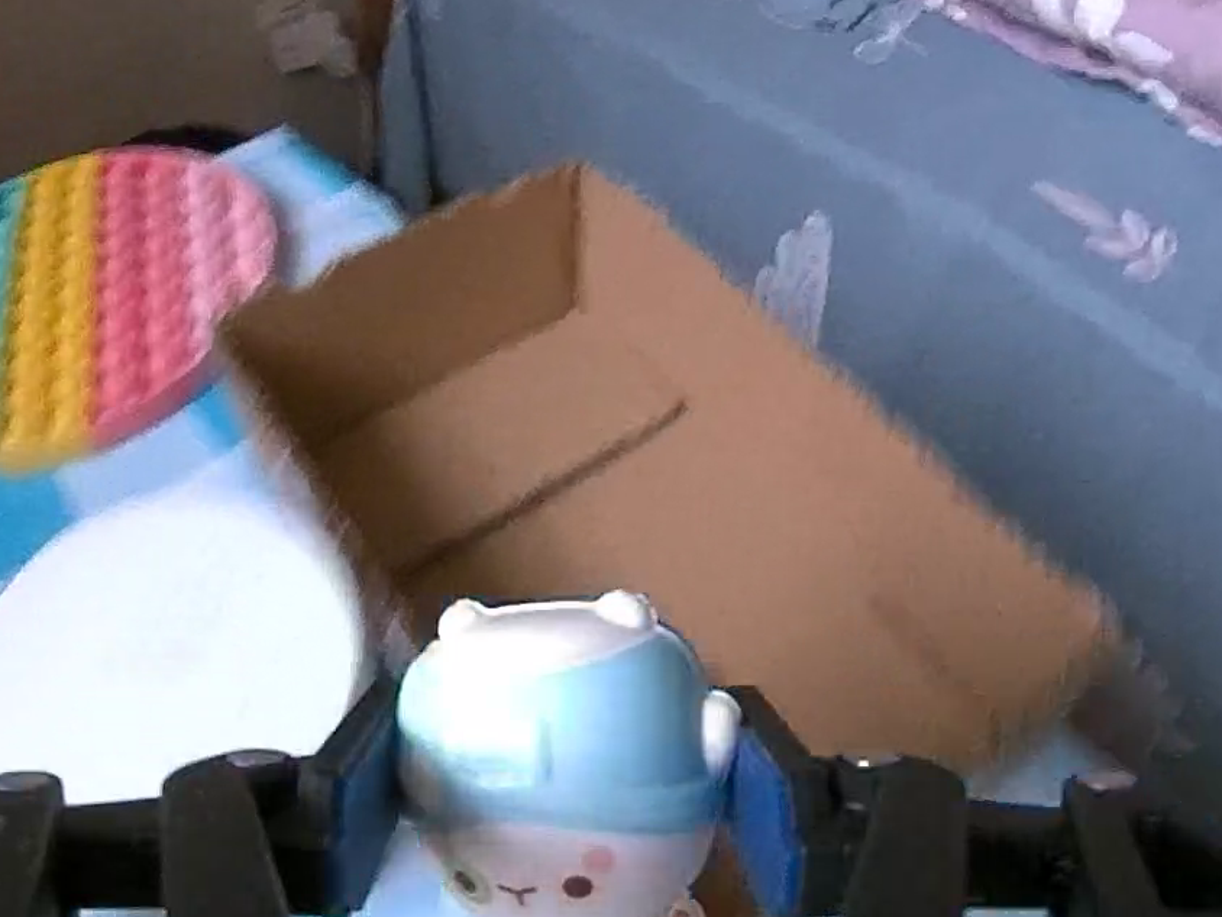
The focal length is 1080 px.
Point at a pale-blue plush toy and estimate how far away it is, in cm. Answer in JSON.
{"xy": [566, 738], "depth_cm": 11.6}
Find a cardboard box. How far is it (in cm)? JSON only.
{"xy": [526, 399], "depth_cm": 35.9}
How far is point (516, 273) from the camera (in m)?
0.355
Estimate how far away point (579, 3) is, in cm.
83.4
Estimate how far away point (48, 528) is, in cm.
33.6
